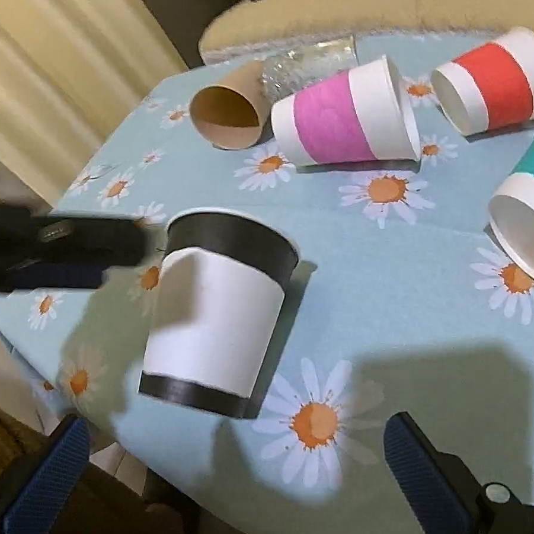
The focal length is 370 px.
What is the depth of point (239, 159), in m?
0.307
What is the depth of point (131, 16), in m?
0.820
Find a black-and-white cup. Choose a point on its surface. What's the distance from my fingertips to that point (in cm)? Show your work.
Where the fingertips would meet: pixel (236, 418), depth ≈ 12.9 cm
Black-and-white cup: pixel (226, 268), depth ≈ 16.3 cm
Ahead = object depth - fingertip depth = 16.3 - 12.9 = 3.4 cm
Right of the fingertips ≈ -0.4 cm
Down from the fingertips ≈ -5.9 cm
Straight-line distance = sqrt(ahead^2 + right^2 + down^2) = sqrt(3.4^2 + (-0.4)^2 + (-5.9)^2) = 6.8 cm
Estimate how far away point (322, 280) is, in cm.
20.8
